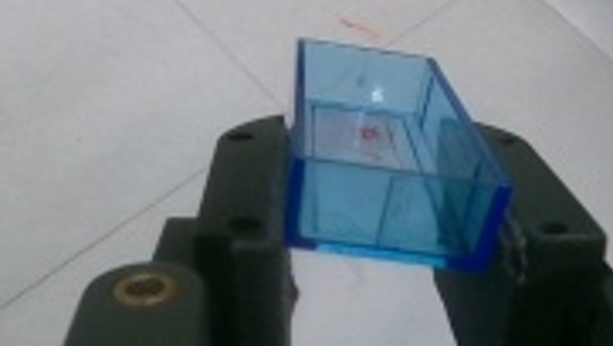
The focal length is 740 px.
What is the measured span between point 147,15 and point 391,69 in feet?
0.344

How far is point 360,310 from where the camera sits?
185 mm

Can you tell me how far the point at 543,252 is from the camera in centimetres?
8.6

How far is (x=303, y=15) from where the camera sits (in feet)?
0.761

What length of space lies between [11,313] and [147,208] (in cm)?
4.1

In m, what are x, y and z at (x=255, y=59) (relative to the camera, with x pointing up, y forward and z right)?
(0.033, 0.220, -0.015)

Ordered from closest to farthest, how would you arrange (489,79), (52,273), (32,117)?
(52,273) < (32,117) < (489,79)

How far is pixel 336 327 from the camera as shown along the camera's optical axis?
0.596 ft

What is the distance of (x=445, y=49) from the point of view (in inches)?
9.34

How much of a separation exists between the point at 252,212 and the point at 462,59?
163 millimetres

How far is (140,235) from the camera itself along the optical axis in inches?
7.23

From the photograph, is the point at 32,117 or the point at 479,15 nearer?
the point at 32,117

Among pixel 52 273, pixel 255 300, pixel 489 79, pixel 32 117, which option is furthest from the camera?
pixel 489 79

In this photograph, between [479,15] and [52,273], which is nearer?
[52,273]

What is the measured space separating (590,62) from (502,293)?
7.04 inches

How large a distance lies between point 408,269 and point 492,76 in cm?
7.6

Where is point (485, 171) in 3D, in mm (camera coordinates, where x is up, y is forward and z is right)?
(0, 97, 24)

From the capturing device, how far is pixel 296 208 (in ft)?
0.307

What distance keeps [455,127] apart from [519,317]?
0.036m

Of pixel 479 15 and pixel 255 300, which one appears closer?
pixel 255 300

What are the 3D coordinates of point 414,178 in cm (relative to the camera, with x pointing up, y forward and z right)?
(-0.1, 9.3, 1.4)

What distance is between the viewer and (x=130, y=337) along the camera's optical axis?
0.232 ft

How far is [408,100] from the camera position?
0.452 feet
